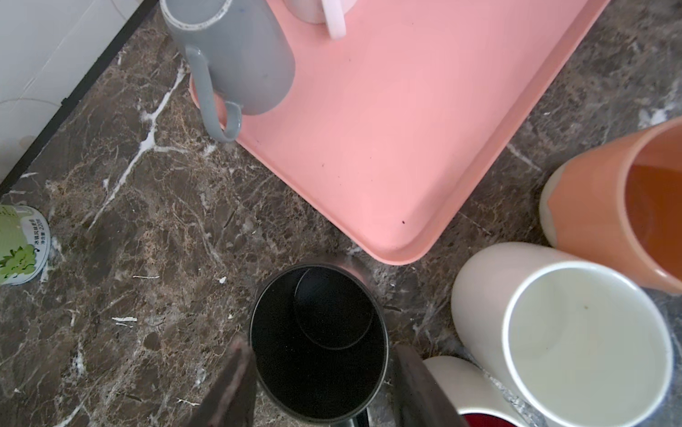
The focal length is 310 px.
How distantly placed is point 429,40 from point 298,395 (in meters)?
0.28

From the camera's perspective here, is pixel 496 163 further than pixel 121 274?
No

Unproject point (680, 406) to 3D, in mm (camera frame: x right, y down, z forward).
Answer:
(246, 130, 246)

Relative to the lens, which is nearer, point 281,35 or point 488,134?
point 281,35

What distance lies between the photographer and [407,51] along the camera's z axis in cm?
27.1

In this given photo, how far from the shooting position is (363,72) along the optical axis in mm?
274

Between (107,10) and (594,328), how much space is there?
20.45 inches

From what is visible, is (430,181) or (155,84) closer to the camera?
(430,181)

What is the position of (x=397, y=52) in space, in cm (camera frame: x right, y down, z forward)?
(5.1, -13.7, 27.2)

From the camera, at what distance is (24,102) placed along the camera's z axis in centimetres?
30.3

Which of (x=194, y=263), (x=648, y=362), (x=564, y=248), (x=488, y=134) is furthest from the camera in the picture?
(x=194, y=263)

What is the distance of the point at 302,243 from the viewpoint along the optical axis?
0.904ft

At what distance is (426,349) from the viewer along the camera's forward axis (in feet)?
0.87

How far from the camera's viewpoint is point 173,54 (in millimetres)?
297

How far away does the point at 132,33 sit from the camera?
0.993ft

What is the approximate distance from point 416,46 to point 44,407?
474mm

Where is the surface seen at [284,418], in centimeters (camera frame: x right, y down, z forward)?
(-4.9, 16.2, 27.0)

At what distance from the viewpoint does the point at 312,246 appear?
27.5cm

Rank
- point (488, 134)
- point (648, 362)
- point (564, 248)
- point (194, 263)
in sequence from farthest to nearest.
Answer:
point (194, 263), point (488, 134), point (564, 248), point (648, 362)

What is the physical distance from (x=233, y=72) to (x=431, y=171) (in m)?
0.18

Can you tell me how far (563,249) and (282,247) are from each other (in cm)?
21.5

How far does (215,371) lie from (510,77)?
1.155 ft

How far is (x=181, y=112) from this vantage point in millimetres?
293
